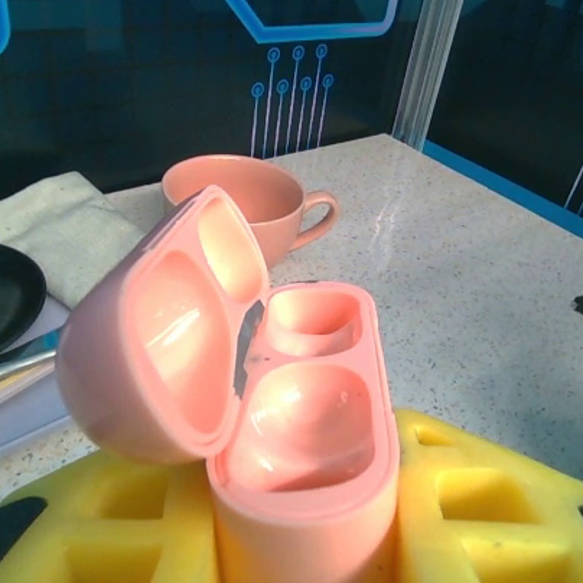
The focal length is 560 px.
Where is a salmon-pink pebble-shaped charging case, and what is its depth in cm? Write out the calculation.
Location: (189, 360)
Edges: (126, 257), (390, 538)
Size in pixels = sqrt((390 - 126)^2 + (538 - 257)^2) = 386 px
Actual size: about 4.5 cm
Distance = focal length * actual size / size in pixels = 560 * 4.5 / 386 = 6.5 cm
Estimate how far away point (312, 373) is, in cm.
7.8
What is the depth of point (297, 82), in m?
0.684
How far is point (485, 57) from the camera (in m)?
0.742
